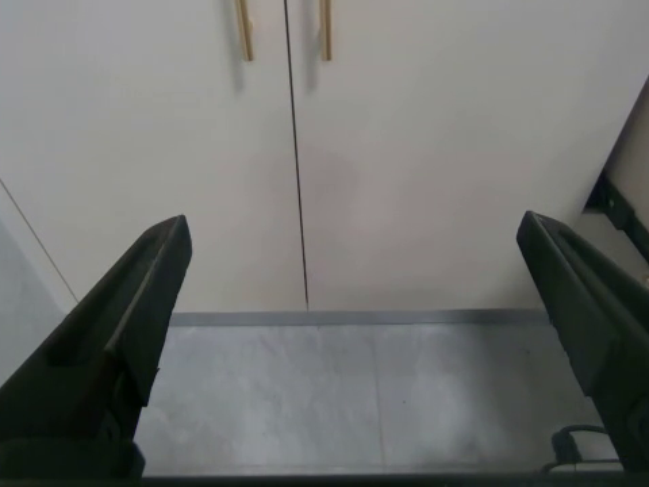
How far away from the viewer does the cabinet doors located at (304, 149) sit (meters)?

0.565 meters

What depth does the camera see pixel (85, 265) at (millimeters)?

699 millimeters

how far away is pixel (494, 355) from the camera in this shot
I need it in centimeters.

83.7 centimeters

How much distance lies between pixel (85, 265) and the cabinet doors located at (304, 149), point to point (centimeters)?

41.2 centimeters

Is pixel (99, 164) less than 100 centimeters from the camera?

Yep

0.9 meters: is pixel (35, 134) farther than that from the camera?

Nope

